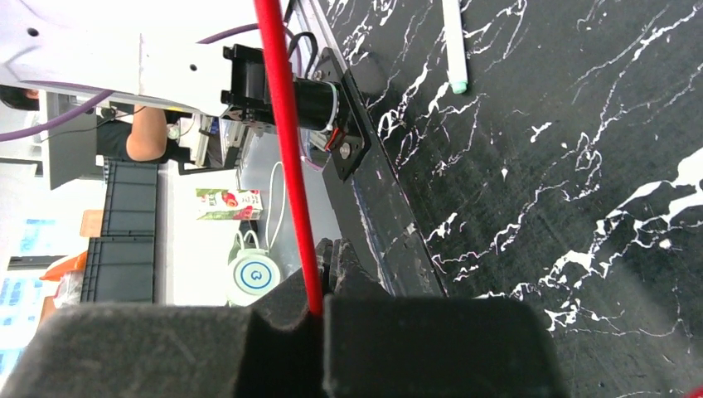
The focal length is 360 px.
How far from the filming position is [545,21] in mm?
224

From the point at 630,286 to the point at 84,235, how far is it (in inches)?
100.25

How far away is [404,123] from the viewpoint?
347mm

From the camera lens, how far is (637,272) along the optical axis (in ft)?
0.58

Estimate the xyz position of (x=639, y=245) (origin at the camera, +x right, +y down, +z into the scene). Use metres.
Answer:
(0.142, 0.021, 0.176)

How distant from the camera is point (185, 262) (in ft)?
7.25

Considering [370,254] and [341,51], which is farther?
[341,51]

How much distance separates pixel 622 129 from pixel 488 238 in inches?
4.11

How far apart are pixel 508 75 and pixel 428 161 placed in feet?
0.32

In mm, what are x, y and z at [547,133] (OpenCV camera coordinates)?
(121, -43, 221)

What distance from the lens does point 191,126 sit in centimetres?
134.2

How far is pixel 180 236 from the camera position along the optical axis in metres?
2.30

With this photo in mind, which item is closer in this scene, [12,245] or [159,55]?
[159,55]

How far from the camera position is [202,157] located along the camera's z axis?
1423 mm

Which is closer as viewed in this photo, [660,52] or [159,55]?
[660,52]

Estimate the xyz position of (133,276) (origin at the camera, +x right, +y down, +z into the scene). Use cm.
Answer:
(-125.9, 42.4, 204.8)

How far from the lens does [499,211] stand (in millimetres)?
249

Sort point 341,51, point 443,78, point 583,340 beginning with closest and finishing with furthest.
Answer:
point 583,340
point 443,78
point 341,51

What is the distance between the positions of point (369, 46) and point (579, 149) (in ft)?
0.92

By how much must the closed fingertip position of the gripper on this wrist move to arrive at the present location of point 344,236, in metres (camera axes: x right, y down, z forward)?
(-0.002, 0.024, 0.294)

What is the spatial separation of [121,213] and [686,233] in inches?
103.34

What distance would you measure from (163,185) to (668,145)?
272.4 cm

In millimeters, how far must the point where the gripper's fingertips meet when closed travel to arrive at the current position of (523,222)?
145

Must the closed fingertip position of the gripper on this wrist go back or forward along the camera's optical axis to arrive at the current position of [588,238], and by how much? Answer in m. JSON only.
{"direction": "forward", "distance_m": 0.048}

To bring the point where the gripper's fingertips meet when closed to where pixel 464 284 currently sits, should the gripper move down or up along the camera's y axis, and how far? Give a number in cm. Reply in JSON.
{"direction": "down", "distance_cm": 4.5}

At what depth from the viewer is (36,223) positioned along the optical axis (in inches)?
90.28

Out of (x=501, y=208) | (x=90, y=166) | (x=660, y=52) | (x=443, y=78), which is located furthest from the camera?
(x=90, y=166)
